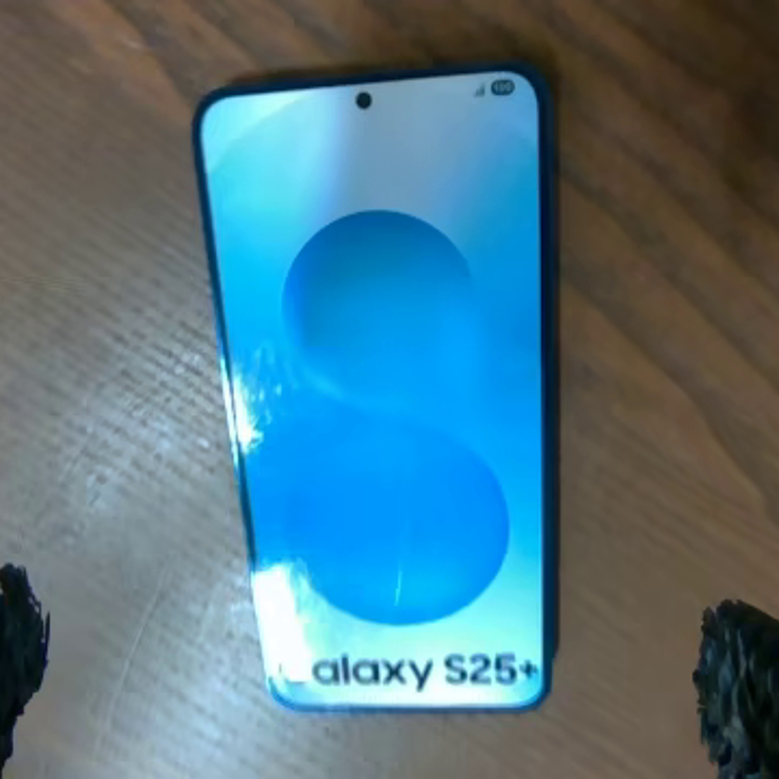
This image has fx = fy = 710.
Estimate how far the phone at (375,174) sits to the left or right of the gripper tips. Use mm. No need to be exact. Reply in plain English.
The side offset from the fingertips to the phone works out to 2 mm to the right.
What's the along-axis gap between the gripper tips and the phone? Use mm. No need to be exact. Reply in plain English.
The axial distance from the jaws to the phone is 85 mm.
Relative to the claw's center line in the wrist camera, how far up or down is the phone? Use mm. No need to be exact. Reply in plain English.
In end-effector coordinates, the vertical delta from the gripper's pointing axis to the phone is 48 mm up.
